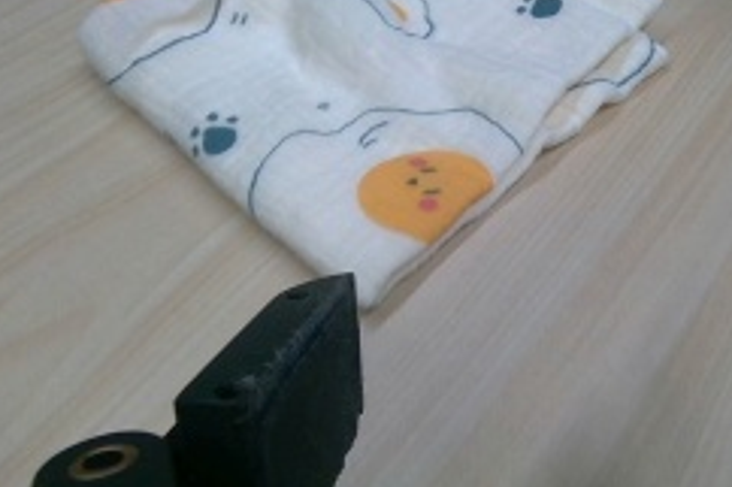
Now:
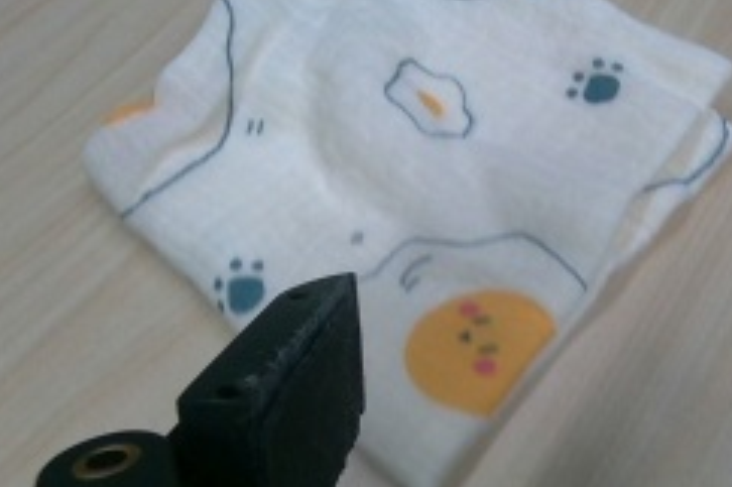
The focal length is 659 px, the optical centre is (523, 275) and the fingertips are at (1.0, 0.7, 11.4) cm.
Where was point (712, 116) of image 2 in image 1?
[642, 37]
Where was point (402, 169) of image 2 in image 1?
[367, 50]
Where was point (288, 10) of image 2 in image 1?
out of view
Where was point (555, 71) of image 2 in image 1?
out of view
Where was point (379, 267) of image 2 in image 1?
[342, 128]
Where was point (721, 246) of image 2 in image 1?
[644, 137]
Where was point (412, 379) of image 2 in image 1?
[362, 207]
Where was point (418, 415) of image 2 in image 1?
[366, 231]
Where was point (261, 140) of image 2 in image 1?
[244, 29]
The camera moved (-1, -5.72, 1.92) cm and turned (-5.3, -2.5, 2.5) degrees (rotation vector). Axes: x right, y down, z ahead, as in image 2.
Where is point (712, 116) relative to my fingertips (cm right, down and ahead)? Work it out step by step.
Match in image 1: (642, 37)
Lens distortion: small
With the camera's turn undone = (642, 37) rotated by (5.3, 2.5, -2.5) degrees = (665, -43)
Shift in y = -43 − 116 = -159 px
Pixels from centre = -43 − 275 = -318 px
Depth = (focal length × move down − pixels from centre × move ahead) ÷ shift = (659 × (-5.72) − (-318) × 1.92) ÷ (-159) = (-3769.48 − (-610.56)) ÷ (-159) = -3158.92 ÷ (-159) = 19.9 cm
Right of the camera = (x − centre x) × depth ÷ focal length = (712 − 523) × 19.9 ÷ 659 = 5.7 cm
Down from the camera = (y − centre y) × depth ÷ focal length = (116 − 275) × 19.9 ÷ 659 = -4.8 cm
From the fingertips = (right, down, depth) − fingertips = (5.7, -4.8, 19.9) − (1.0, 0.7, 11.4) = (4.7, -5.5, 8.5) cm
Would the fingertips close on that exact spot? no
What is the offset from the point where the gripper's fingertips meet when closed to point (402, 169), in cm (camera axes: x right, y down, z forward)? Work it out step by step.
Match in image 1: (367, 50)
Lens distortion: small
With the camera's turn undone = (367, 50) rotated by (5.3, 2.5, -2.5) degrees = (381, -11)
Shift in y = -11 − 169 = -180 px
Pixels from centre = -11 − 275 = -286 px
Depth = (focal length × move down − pixels from centre × move ahead) ÷ shift = (659 × (-5.72) − (-286) × 1.92) ÷ (-180) = (-3769.48 − (-549.12)) ÷ (-180) = -3220.36 ÷ (-180) = 17.9 cm
Right of the camera = (x − centre x) × depth ÷ focal length = (402 − 523) × 17.9 ÷ 659 = -3.3 cm
Down from the camera = (y − centre y) × depth ÷ focal length = (169 − 275) × 17.9 ÷ 659 = -2.9 cm
From the fingertips = (right, down, depth) − fingertips = (-3.3, -2.9, 17.9) − (1.0, 0.7, 11.4) = (-4.3, -3.6, 6.5) cm
Would the fingertips close on that exact spot? no
